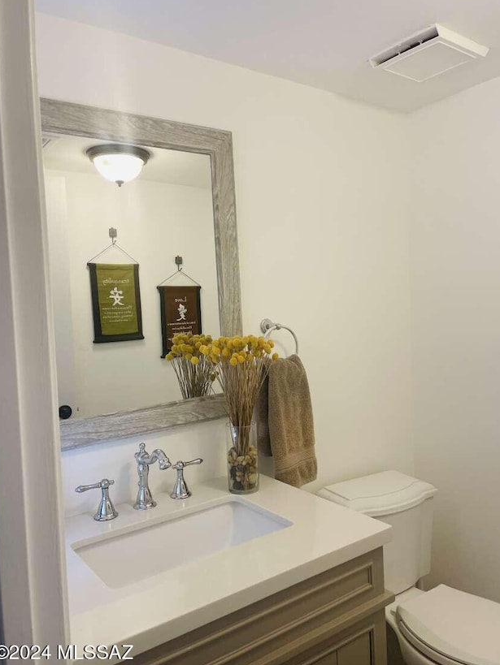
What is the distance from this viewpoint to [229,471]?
1621 millimetres

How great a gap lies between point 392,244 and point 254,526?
1.35 meters

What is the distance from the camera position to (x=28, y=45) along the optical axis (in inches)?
19.9

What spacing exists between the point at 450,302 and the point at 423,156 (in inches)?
25.1

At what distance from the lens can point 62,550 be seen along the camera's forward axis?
0.54 m

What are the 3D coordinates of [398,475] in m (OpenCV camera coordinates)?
(0.59, 0.57, 2.10)

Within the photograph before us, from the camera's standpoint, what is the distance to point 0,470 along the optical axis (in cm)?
49

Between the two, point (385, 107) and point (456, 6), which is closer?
point (456, 6)

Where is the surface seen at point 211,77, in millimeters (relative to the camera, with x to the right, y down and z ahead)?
(-125, -833, 1734)

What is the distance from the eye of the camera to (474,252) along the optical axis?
2.09 metres

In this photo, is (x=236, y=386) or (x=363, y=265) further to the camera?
(x=363, y=265)

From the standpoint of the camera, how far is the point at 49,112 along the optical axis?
4.68 ft

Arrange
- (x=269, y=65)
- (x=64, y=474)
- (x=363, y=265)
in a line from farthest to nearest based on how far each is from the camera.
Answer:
(x=363, y=265), (x=269, y=65), (x=64, y=474)

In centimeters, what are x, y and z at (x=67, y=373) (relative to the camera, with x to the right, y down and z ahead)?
(-51, 12, 147)

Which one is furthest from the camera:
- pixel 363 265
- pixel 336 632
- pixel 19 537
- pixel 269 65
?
pixel 363 265

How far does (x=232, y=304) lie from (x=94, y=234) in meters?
0.49

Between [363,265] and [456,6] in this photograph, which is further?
[363,265]

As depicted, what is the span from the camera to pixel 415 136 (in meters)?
2.29

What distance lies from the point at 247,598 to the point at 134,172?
3.92 feet

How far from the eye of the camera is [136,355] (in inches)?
62.6

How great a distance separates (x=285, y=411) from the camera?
1.75 metres

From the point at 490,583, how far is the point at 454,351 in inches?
36.3

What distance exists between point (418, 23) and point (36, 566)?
1.72 meters
